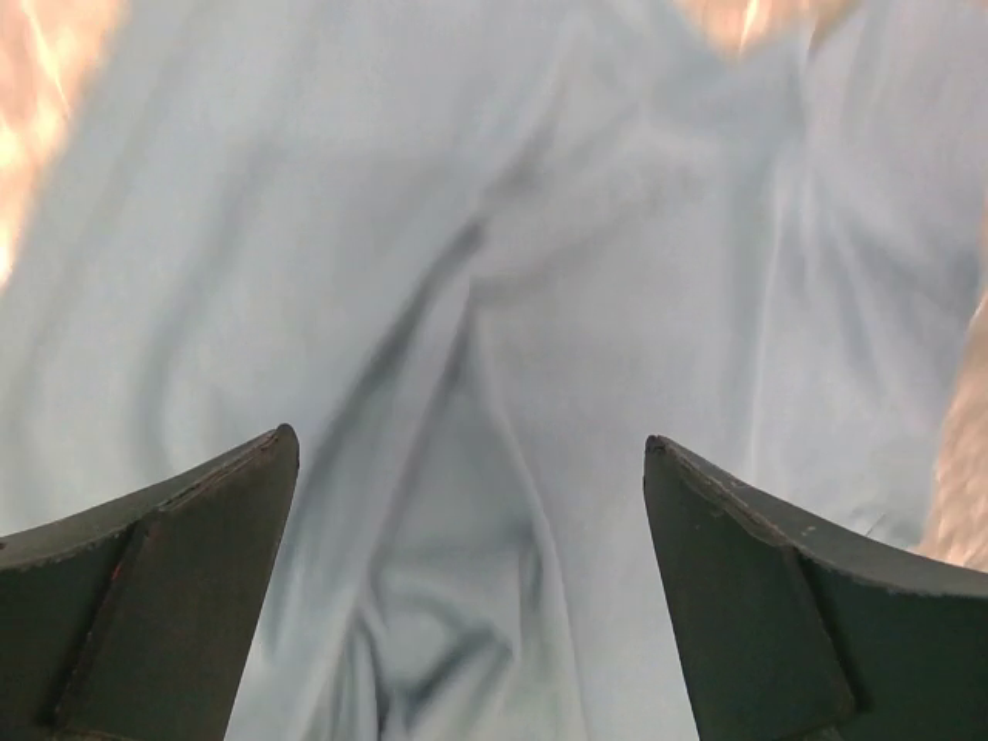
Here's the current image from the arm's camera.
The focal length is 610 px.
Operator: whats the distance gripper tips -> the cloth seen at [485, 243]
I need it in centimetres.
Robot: 17.9 cm
